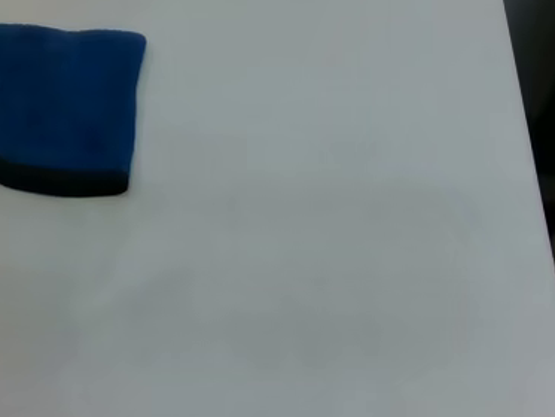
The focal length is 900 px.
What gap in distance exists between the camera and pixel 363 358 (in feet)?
1.635

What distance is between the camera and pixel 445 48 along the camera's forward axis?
2.036ft

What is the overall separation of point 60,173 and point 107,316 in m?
0.096

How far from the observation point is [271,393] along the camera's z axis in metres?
0.483

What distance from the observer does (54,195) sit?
21.02 inches

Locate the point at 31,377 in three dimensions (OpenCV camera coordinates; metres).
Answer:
(-0.131, 0.090, 0.475)

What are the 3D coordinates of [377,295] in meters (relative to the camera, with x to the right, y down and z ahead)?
(0.057, 0.050, 0.519)

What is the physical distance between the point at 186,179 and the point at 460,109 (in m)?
0.185

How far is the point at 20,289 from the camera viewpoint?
19.71 inches

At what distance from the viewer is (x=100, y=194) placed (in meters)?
0.536

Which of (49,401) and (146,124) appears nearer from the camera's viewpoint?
(49,401)

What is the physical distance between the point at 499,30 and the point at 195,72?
0.210 meters

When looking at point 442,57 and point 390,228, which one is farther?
point 442,57

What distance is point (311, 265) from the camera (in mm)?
525

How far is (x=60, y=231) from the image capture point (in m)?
0.522

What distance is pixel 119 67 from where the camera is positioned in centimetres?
58.2

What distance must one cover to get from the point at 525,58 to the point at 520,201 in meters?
0.598

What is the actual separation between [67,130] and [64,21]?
9.4 centimetres

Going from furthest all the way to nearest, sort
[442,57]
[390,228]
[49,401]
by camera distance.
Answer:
[442,57]
[390,228]
[49,401]

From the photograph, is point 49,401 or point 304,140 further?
point 304,140

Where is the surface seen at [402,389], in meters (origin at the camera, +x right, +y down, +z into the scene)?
(0.068, 0.098, 0.491)

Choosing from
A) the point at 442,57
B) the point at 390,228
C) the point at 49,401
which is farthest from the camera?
the point at 442,57

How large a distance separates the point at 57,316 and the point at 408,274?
0.202 metres
